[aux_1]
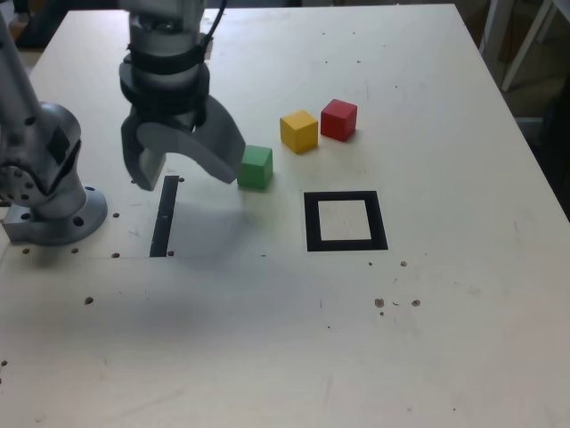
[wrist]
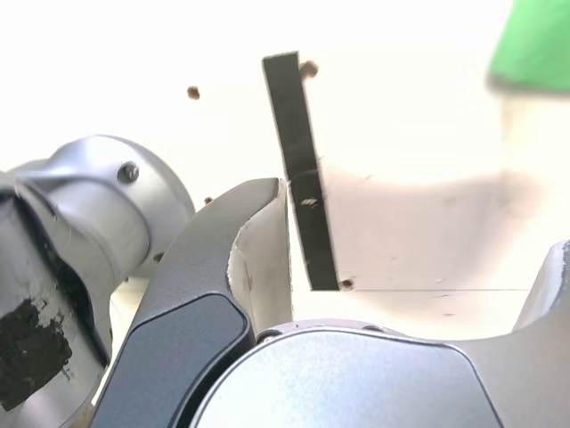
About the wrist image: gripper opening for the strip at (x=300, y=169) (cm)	1.8
